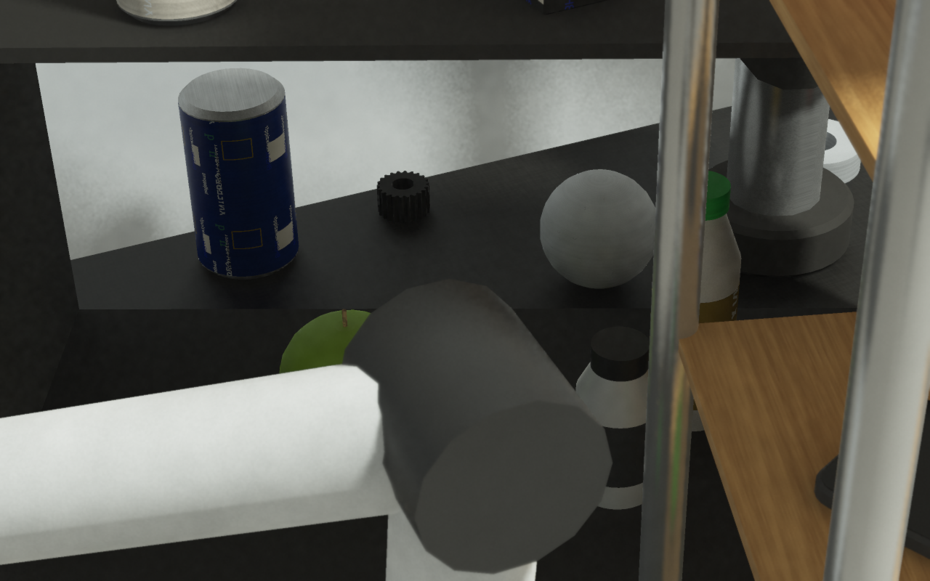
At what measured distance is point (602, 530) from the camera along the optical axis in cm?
90.6

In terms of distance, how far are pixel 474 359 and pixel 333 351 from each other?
49.9 cm

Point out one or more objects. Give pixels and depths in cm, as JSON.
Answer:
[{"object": "can", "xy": [239, 172], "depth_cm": 107.3}, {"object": "bottle", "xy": [619, 408], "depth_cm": 88.4}]

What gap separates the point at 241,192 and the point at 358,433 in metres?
0.655

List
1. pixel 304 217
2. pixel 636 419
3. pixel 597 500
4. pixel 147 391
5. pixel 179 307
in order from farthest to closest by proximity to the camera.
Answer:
pixel 304 217
pixel 179 307
pixel 147 391
pixel 636 419
pixel 597 500

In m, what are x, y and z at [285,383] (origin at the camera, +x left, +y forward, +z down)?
(0.047, 0.461, 0.024)

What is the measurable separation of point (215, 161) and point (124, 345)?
125 millimetres

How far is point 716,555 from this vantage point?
889 millimetres

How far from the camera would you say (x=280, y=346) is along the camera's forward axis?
104.8 cm

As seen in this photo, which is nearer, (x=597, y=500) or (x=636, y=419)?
(x=597, y=500)

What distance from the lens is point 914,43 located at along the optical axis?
1.227 ft

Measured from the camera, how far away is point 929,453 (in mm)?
632

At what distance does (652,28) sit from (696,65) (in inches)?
3.14

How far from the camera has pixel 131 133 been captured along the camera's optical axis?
1.212m

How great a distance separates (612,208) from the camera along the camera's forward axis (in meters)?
1.057

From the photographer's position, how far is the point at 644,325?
105.8 centimetres

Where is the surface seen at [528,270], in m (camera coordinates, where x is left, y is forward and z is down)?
(-0.041, 1.123, -0.013)

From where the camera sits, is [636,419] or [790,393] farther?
[636,419]
